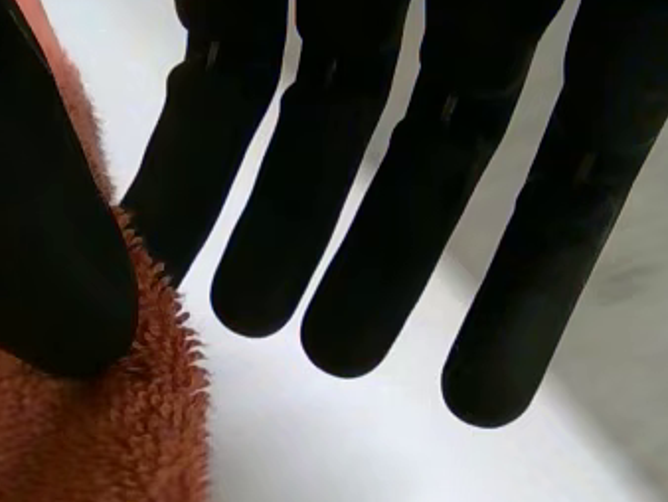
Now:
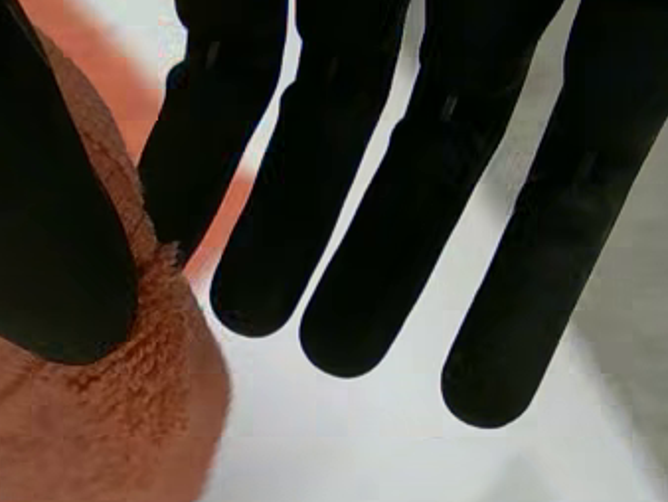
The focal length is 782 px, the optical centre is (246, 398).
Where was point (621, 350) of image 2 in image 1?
out of view
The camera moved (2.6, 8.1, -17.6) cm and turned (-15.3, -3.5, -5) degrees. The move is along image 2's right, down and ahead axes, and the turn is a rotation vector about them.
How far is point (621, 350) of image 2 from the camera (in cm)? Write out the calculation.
In image 1: out of view, so can't triangulate
Depth by eye ≈ 61.0 cm
